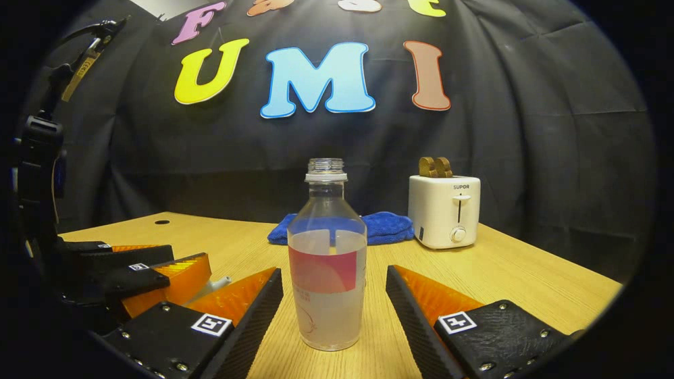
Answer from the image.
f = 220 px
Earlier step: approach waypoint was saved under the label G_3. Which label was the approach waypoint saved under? The approach waypoint was saved under G_3.
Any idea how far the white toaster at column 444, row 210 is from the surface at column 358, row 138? 36.2 cm.
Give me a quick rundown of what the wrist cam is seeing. An uncapped clear container with cloudy liquid stands on a wooden surface between black and orange gripper fingers. Behind it are a blue cloth and a small white kitchen appliance, with another gripper off to the left. A dark fabric backdrop with colorful letters hangs at the back.
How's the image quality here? Fairly sharp and well lit, with fisheye distortion and dark corners.
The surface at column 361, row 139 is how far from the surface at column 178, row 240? 60.9 cm.
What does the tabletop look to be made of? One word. Wood
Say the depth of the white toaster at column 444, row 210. 36.6 cm.
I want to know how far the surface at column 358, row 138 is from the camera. 62.2 cm.
